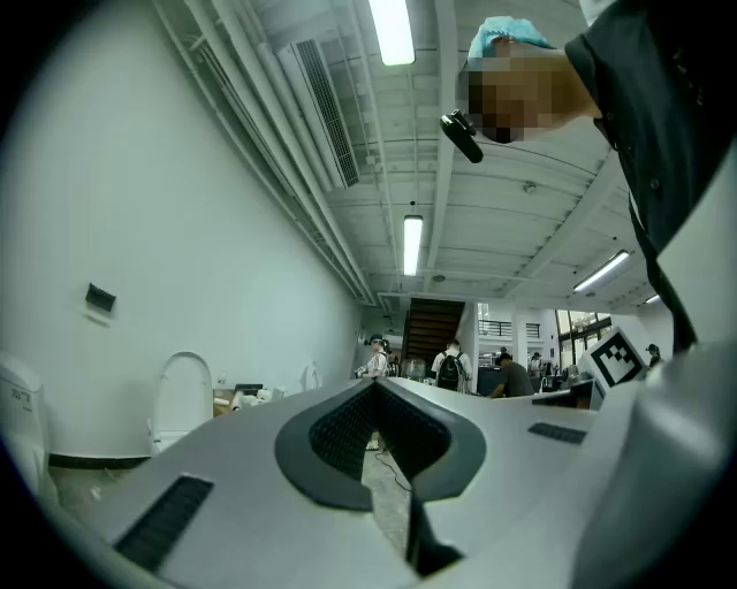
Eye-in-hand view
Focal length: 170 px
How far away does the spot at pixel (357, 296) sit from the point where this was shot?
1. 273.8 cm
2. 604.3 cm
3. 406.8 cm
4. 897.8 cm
3.
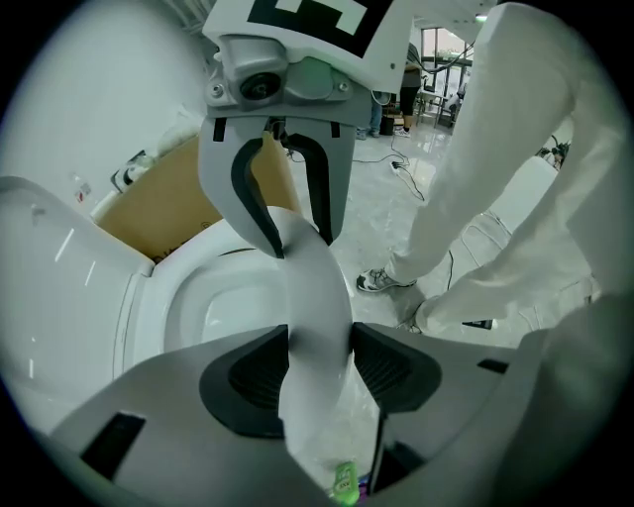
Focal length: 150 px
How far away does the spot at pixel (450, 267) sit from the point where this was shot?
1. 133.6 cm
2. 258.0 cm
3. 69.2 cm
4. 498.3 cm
3.
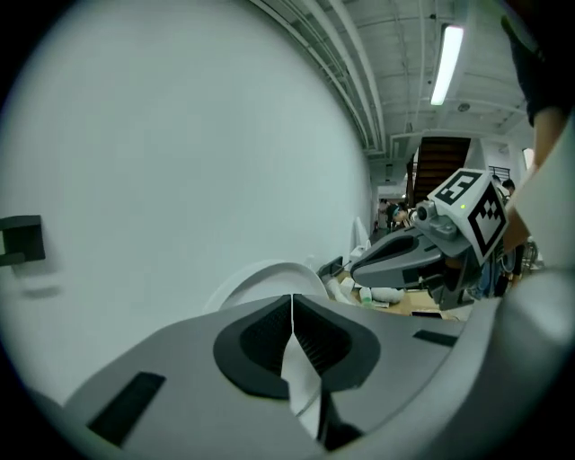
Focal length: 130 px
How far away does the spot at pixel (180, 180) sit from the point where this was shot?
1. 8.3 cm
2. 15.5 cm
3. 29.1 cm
3.
